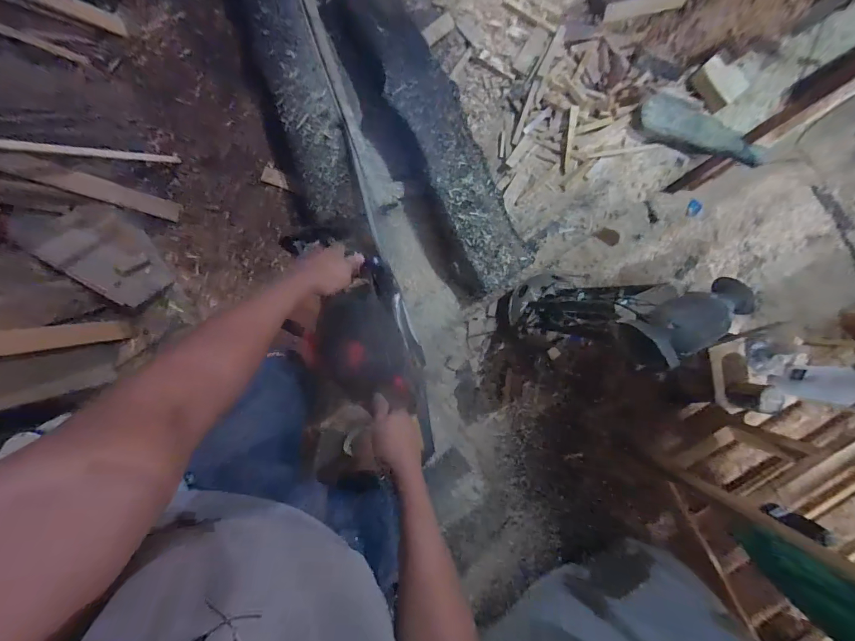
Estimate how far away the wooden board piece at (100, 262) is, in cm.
99.3
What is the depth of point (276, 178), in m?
1.152
